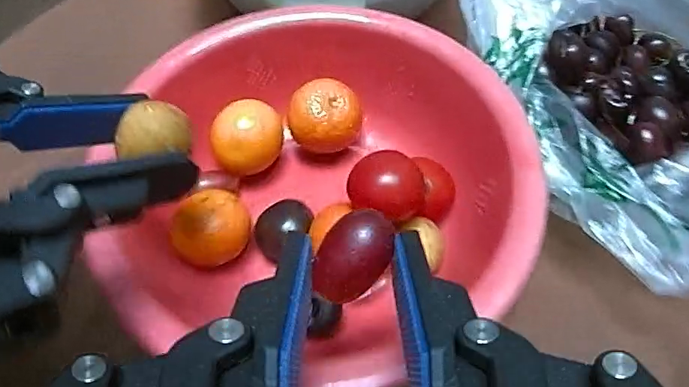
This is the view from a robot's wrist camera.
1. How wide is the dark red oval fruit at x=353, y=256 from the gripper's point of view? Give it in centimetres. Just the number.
1.9
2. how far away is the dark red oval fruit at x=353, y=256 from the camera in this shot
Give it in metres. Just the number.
0.115
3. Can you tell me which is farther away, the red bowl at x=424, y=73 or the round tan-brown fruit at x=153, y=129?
red bowl
